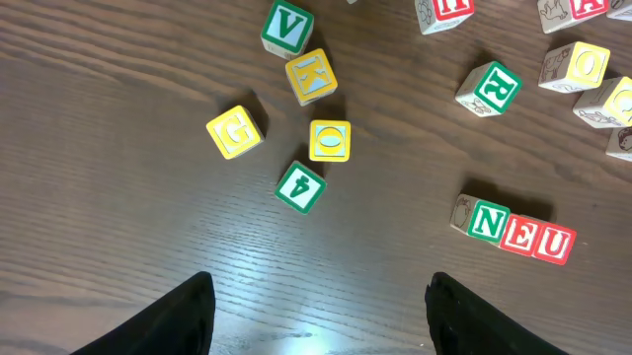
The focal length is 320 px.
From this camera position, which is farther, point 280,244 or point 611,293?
point 611,293

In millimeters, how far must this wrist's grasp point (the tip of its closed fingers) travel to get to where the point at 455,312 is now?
39

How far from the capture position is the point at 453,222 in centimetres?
27.6

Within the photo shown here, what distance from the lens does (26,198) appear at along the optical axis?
0.844 feet

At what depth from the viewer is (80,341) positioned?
0.27 meters

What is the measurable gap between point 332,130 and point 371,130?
0.155 ft

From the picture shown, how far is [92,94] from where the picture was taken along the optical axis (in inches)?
9.90

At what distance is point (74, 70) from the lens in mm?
249

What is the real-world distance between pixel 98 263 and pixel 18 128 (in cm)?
12.4

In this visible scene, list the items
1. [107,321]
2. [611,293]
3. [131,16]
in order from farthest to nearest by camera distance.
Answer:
[611,293] > [107,321] > [131,16]

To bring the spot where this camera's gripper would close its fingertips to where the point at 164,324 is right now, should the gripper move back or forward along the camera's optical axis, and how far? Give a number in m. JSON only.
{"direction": "back", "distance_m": 0.029}

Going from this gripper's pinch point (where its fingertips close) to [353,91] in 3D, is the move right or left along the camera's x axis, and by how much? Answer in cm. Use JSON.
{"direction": "right", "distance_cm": 3.0}

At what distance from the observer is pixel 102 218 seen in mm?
263

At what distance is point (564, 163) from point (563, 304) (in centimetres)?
13.3

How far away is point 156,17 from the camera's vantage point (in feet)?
0.81

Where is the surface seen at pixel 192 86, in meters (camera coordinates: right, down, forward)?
(-0.101, -0.074, 0.256)

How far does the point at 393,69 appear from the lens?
0.26 metres

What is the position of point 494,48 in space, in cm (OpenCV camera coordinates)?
(14.8, -10.9, 26.8)

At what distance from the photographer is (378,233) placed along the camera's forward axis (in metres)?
0.28

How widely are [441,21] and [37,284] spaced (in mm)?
386

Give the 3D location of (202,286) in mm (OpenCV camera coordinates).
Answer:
(-31, 29, 86)

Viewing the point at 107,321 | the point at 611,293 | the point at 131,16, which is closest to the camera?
the point at 131,16

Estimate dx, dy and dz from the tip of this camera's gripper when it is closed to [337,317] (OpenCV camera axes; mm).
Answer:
(18, 90, 190)

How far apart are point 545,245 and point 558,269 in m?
0.06

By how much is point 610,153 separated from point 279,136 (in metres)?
0.29

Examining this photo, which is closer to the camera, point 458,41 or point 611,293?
point 458,41
